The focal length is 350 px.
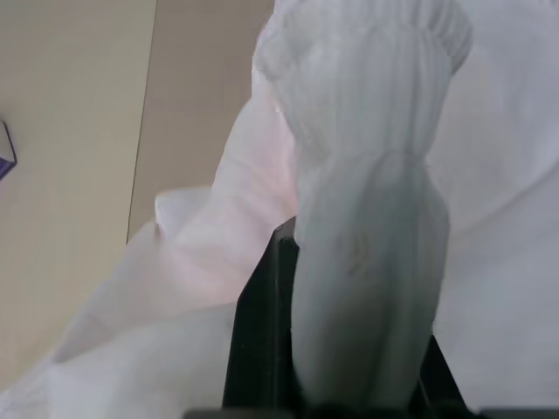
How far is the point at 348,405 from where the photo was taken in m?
0.061

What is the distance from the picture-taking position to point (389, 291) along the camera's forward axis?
0.065m

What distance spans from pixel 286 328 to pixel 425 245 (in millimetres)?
32

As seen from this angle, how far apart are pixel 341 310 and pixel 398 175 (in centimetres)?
2.8

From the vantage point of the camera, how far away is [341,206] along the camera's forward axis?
0.069 meters

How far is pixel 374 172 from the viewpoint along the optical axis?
6.7 cm

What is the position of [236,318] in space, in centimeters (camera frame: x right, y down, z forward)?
(-0.8, 2.2, 6.8)

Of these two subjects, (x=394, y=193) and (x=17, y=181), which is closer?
(x=394, y=193)

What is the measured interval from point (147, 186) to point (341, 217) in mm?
219

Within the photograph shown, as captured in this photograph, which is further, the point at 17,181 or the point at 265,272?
the point at 17,181

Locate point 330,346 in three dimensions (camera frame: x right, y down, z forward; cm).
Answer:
(1.0, 2.6, 6.5)

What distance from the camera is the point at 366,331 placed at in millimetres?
65

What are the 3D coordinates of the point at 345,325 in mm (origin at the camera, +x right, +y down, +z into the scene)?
(13, 22, 65)

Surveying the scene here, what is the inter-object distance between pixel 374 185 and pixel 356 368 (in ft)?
0.114

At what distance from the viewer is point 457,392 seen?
2.40 inches

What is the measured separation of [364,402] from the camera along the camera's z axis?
0.202ft

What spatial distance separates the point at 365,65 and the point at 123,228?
0.240 metres

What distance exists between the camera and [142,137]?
0.280 m

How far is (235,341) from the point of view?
0.064m

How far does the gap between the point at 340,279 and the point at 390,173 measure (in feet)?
0.074
